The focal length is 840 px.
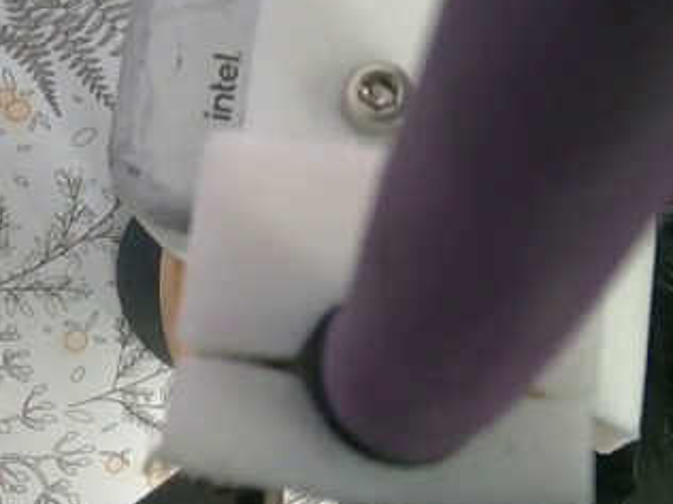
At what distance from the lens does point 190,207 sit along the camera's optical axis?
0.066 metres

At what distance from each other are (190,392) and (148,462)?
0.308 metres

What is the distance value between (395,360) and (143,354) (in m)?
0.306

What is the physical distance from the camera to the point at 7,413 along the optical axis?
324 millimetres

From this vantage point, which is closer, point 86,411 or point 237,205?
point 237,205

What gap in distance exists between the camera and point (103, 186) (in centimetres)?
34.0

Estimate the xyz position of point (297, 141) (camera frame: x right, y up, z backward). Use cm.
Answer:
(-0.3, 0.8, -6.3)

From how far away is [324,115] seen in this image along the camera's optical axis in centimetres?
6.4

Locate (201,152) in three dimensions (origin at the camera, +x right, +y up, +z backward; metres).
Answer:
(-0.011, 0.008, -0.065)

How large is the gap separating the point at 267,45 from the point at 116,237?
0.957 ft

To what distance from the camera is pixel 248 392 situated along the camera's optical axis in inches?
2.38

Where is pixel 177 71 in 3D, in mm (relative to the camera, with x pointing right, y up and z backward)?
(-13, 14, -66)

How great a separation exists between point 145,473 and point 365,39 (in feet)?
1.038

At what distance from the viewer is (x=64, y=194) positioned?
33.3 centimetres

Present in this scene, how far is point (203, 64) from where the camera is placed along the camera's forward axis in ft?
0.217

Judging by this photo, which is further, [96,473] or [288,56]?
[96,473]

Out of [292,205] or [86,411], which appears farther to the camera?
[86,411]

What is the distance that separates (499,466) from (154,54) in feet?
0.136

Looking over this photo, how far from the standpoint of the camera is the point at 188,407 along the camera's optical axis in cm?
6.0

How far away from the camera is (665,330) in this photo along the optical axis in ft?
0.410

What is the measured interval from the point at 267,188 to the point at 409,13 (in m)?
0.018
